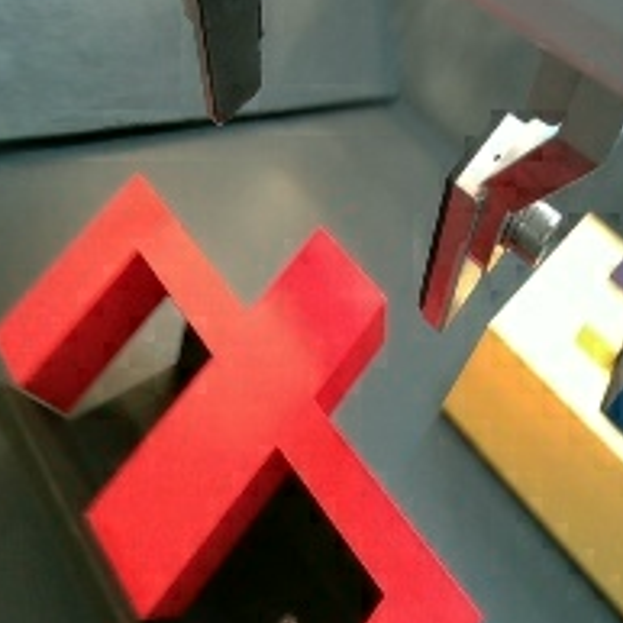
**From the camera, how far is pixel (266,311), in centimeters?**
I'd estimate 16.2 centimeters.

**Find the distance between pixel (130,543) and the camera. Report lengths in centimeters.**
Approximately 14.6 centimeters.

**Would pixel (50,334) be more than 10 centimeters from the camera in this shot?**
Yep

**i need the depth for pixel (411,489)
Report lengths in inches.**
9.8 inches or so.

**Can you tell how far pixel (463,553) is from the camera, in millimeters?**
238 millimeters.

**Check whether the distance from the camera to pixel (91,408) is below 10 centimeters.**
Nope

